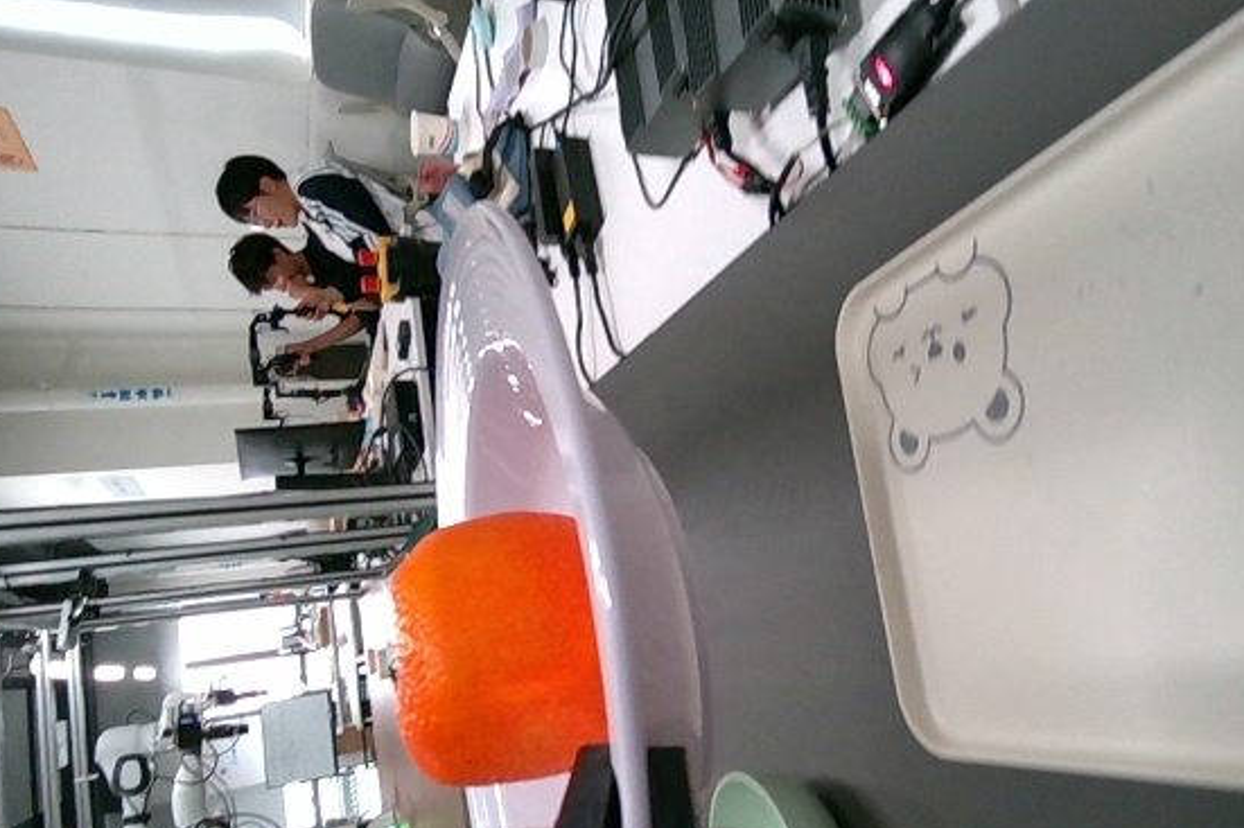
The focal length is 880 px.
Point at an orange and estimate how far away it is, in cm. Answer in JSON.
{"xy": [497, 668], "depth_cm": 18.3}
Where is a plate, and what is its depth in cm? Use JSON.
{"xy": [527, 441], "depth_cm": 25.0}
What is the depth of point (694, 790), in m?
0.145
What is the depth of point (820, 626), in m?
0.588
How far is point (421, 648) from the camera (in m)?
0.187
